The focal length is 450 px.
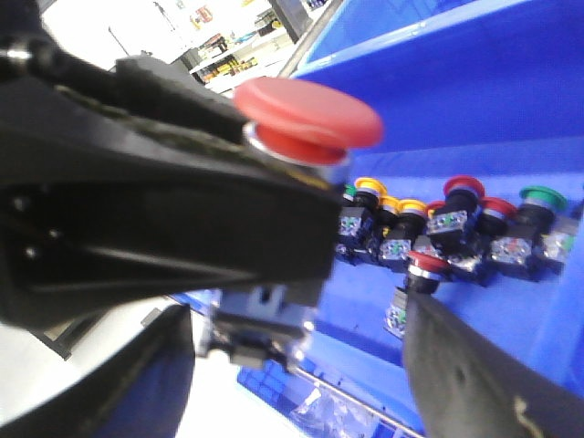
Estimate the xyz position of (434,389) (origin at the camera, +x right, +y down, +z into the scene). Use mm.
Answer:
(31, 38, 96)

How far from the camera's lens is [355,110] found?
113 mm

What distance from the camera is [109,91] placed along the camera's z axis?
0.141 metres

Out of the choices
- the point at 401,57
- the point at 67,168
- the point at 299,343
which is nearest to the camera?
the point at 67,168

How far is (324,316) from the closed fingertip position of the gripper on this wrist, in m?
0.411

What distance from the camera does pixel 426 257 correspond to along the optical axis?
1.282ft

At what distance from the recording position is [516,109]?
0.447 m

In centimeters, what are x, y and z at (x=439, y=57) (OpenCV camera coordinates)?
(14.7, -14.8, 44.2)

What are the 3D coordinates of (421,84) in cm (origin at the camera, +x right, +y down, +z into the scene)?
(14.2, -13.3, 48.6)

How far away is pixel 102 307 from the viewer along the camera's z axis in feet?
0.332

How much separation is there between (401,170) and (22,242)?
53.6cm

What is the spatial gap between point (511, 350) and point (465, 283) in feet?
0.252

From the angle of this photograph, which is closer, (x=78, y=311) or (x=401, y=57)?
(x=78, y=311)

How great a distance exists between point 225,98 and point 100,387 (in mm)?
93

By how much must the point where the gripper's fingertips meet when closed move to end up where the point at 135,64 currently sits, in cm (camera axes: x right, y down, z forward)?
(-5.1, -7.7, 2.4)

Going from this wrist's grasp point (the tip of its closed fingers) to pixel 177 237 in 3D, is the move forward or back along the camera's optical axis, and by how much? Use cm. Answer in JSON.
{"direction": "back", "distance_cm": 1.8}

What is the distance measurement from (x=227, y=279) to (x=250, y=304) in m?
0.025

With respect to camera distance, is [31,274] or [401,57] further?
[401,57]

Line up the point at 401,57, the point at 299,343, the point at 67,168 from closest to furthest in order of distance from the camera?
the point at 67,168, the point at 299,343, the point at 401,57

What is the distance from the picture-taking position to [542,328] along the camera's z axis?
19.4 centimetres

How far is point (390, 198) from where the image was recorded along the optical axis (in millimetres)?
517

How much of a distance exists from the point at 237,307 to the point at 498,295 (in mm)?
331

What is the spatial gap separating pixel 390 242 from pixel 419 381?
1.258 ft

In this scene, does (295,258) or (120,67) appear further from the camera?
(120,67)

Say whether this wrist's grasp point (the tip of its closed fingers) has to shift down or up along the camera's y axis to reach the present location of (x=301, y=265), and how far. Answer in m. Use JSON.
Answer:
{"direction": "up", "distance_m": 0.019}

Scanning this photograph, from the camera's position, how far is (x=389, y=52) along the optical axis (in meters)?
0.472

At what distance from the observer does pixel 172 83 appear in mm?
140
